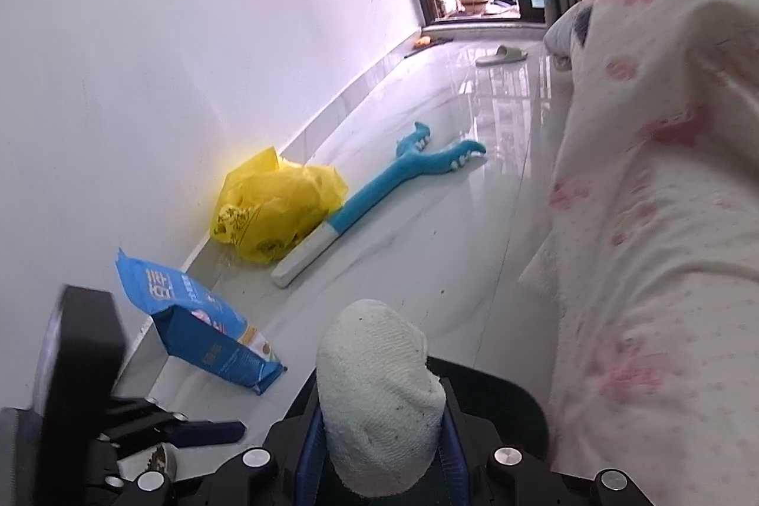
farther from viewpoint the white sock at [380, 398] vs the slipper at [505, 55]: slipper
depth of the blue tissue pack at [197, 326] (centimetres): 50.5
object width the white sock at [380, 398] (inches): 1.4
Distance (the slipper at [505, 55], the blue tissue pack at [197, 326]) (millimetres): 1569
